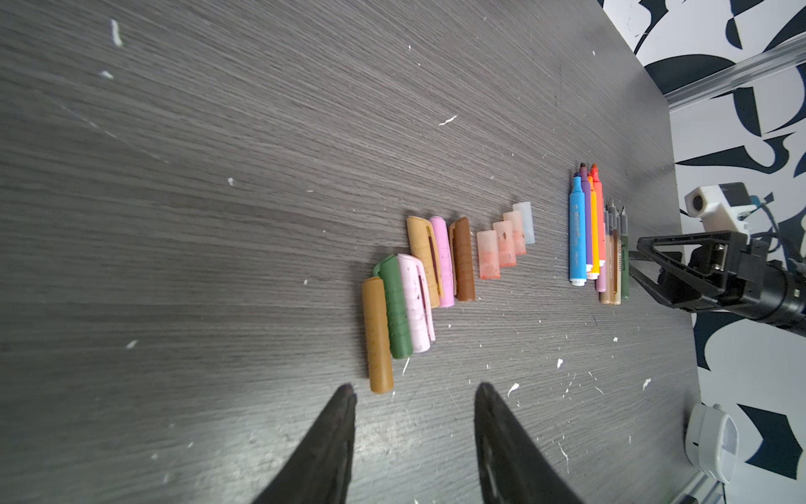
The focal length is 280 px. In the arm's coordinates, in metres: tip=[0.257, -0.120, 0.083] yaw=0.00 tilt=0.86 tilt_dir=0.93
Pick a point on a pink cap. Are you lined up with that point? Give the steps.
Pink cap: at (440, 228)
Where the gripper would land if lowered vertically: (332, 362)
Error right in the image ~ 0.068 m
Error up in the image ~ 0.076 m
Image right, in the arm's axes = (cos(yaw), sin(yaw)) = (cos(0.00), sin(0.00)) = (1.000, 0.000)
Image up, in the arm's axes = (-sin(yaw), cos(yaw)) = (0.000, 1.000)
Move = error right * image right + error up * image up = 0.068 * (1.000, 0.000) + 0.076 * (0.000, 1.000) = (0.068, 0.076) m
Goal = tip + move = (0.257, -0.120) + (0.068, 0.076) = (0.325, -0.044) m
Length of the move = sqrt(0.068**2 + 0.076**2) = 0.102 m
Lined up (within 0.02 m)? 0.102 >= 0.02, so no
